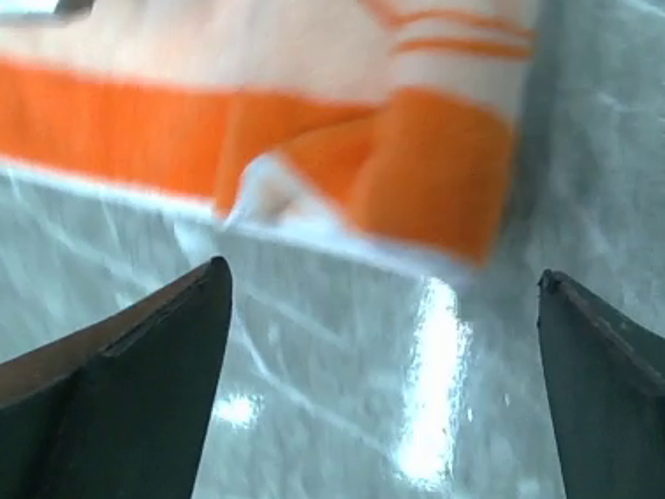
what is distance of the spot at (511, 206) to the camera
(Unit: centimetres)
around 25.7 cm
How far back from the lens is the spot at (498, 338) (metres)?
around 0.262 m
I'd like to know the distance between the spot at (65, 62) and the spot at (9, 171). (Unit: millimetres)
around 62 mm
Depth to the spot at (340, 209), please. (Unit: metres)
around 0.231 m
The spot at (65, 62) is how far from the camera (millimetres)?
around 316 mm
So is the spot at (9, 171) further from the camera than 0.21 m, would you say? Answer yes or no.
yes
